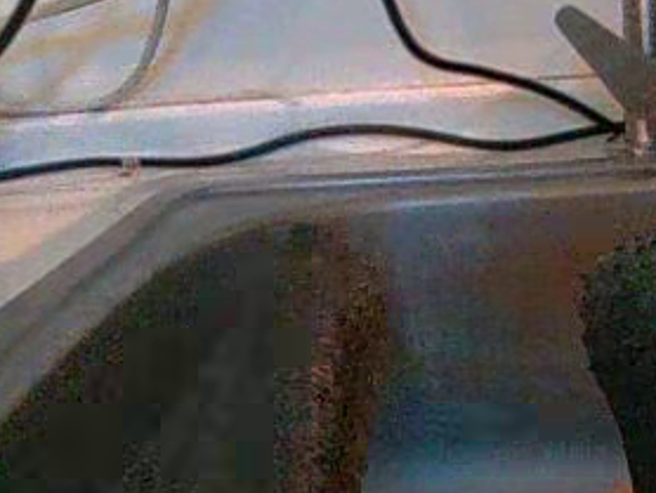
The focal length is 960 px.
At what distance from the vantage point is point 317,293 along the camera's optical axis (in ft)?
0.28

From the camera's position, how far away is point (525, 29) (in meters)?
0.53

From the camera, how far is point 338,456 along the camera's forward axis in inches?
2.71

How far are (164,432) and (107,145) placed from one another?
1.714 ft

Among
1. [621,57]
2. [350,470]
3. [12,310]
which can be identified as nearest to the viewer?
[350,470]

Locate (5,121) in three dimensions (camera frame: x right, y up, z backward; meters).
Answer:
(-0.194, 0.077, -0.588)

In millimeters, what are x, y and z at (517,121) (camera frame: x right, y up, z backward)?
(110, 73, -532)

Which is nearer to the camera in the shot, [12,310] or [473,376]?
[12,310]

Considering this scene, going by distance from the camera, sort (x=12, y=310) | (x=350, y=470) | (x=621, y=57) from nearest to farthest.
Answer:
(x=350, y=470)
(x=12, y=310)
(x=621, y=57)

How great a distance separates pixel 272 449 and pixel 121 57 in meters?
0.54

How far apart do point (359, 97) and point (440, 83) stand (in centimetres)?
4.8

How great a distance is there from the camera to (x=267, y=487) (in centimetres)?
6.5

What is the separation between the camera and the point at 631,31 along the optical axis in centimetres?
48.0

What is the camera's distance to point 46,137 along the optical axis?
582 millimetres

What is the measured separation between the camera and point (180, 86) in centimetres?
57.6

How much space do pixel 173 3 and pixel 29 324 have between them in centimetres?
27.9

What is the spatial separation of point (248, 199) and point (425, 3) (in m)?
0.16

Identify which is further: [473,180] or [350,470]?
[473,180]

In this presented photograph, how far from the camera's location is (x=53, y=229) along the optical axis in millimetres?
469

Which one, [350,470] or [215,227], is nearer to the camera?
[350,470]

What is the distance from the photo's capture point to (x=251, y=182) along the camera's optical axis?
507 mm

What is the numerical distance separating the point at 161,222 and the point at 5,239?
0.239ft

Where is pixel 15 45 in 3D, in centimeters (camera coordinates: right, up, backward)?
(-18.5, 12.1, -57.6)
